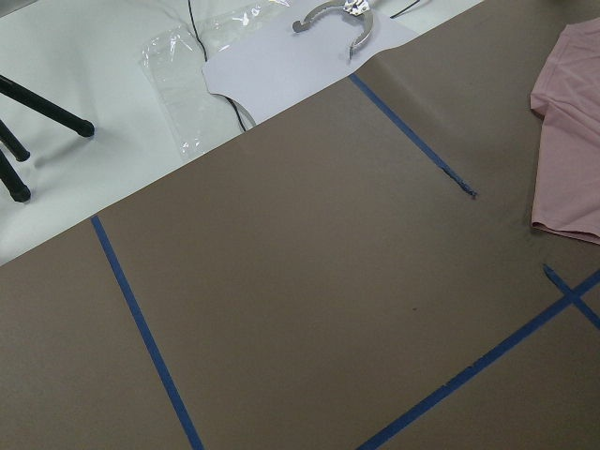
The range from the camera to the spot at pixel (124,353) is 0.472 m.
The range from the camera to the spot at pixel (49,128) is 0.776 m.
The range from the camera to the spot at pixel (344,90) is 0.613 m.
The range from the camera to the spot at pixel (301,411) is 0.431 m.
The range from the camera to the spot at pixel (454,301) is 0.465 m.
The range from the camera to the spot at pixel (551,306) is 0.453 m.
